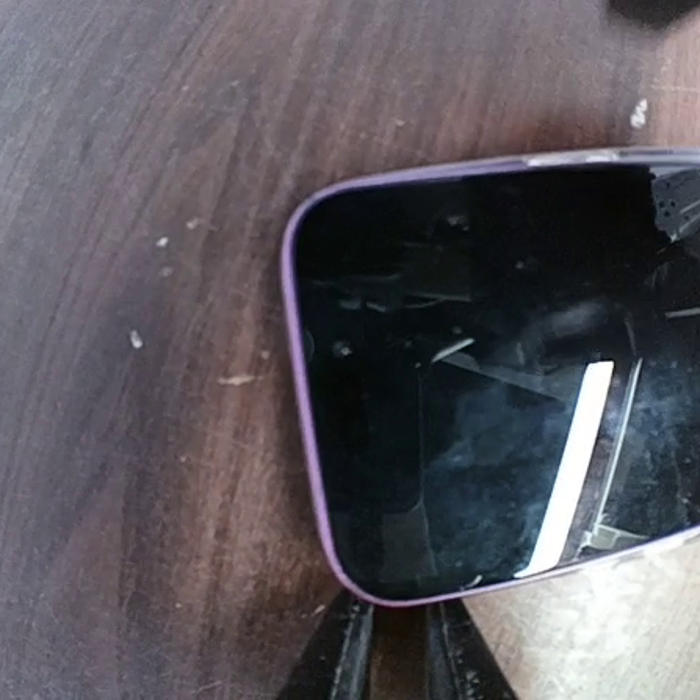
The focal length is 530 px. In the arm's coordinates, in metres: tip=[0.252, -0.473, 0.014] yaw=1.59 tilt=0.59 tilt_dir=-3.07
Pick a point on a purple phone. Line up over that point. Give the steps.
Purple phone: at (541, 390)
Where the gripper would land: (399, 609)
Gap right in the picture ≈ 0.024 m
Gap up in the picture ≈ 0.043 m
Picture right, in the arm's axes = (cos(yaw), sin(yaw)) = (cos(1.59), sin(1.59)) = (-0.019, 1.000)
Picture up, in the arm's axes = (-sin(yaw), cos(yaw)) = (-1.000, -0.019)
Move = gap right · picture right + gap up · picture up = 0.024 · (-0.019, 1.000) + 0.043 · (-1.000, -0.019) = (-0.043, 0.023) m
Target = tip + move = (0.252, -0.473) + (-0.043, 0.023) = (0.209, -0.450) m
Distance to move = √((-0.043)² + 0.023²) = 0.049 m
Already lined up (within 0.02 m)? 0.049 ≥ 0.02, so no
